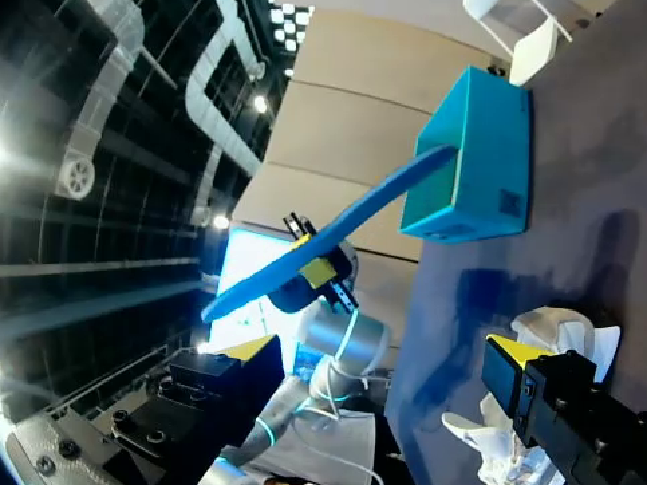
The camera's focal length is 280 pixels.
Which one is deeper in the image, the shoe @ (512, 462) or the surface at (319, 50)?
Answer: surface at (319, 50)
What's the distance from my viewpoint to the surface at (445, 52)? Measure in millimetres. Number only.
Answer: 2001
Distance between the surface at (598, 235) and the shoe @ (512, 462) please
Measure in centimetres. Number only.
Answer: 27.8
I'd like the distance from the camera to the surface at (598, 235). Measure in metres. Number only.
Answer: 0.214
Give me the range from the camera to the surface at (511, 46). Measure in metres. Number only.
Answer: 1.014
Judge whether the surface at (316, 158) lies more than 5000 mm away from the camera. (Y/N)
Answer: N
